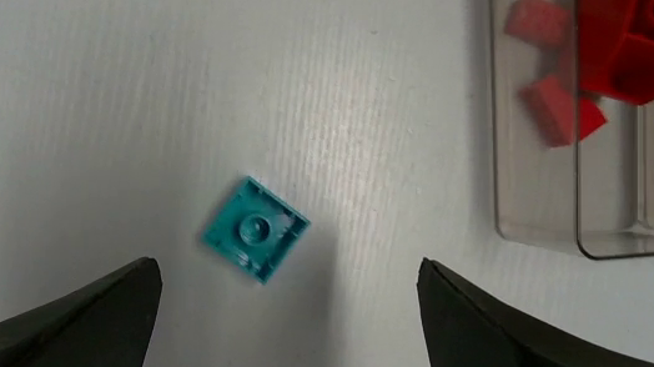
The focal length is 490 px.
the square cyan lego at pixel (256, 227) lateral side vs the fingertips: left
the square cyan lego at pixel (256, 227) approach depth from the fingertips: 4.0cm
